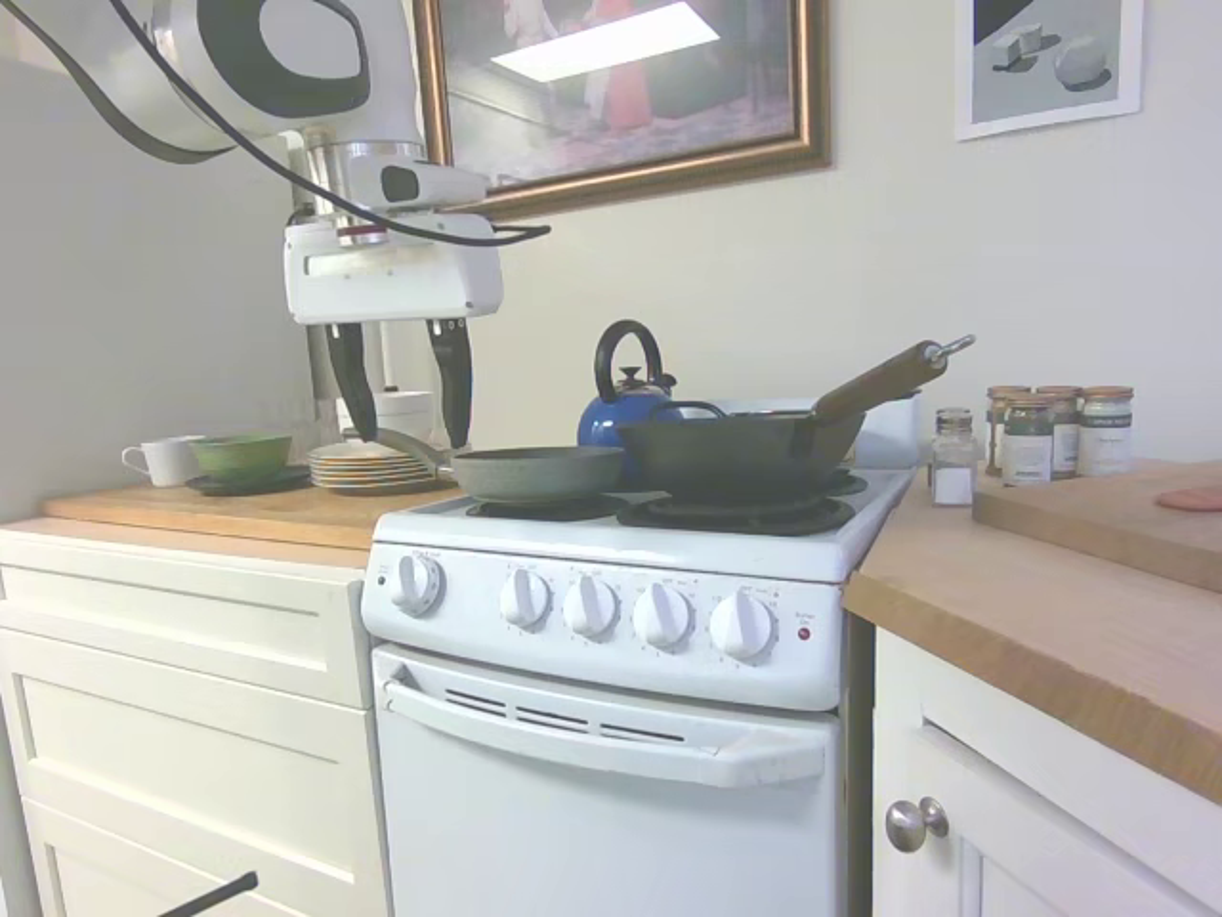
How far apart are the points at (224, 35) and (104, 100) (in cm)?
12.7
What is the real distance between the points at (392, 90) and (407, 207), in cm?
8.5
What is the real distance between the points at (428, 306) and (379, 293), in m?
0.049
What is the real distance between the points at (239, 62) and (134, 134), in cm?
12.7
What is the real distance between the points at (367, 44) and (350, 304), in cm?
18.4
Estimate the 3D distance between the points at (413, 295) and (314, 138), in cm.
12.4
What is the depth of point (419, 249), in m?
0.549
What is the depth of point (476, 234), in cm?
53.3
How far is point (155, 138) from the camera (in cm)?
50.6
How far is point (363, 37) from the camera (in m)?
0.489
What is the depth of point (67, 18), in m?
0.458
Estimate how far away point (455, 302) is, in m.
0.542
